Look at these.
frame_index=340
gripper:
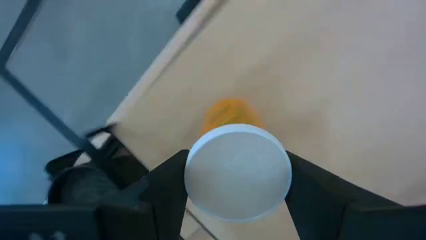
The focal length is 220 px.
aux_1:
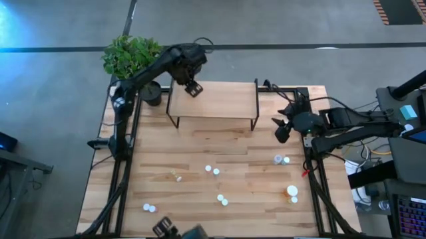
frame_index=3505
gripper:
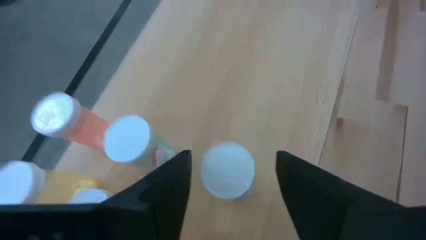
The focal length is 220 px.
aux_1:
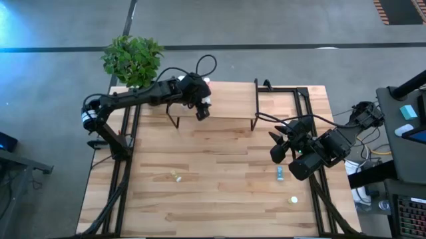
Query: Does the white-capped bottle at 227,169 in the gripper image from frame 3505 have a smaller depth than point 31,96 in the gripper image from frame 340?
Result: Yes.
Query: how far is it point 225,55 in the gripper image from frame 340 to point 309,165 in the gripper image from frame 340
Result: About 10.3 cm.
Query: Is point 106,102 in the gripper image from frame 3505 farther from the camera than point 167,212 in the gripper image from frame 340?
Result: Yes.
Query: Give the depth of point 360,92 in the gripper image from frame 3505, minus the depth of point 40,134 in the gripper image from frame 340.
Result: -104.5 cm.
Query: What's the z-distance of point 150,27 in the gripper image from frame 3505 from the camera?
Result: About 22.2 cm.
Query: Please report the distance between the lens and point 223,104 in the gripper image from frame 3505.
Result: About 18.0 cm.
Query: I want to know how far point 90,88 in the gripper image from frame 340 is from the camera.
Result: About 123.9 cm.
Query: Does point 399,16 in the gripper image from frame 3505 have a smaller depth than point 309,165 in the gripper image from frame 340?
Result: No.
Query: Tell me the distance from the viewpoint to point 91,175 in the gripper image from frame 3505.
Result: About 17.3 cm.
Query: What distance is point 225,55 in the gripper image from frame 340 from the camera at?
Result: About 15.9 cm.
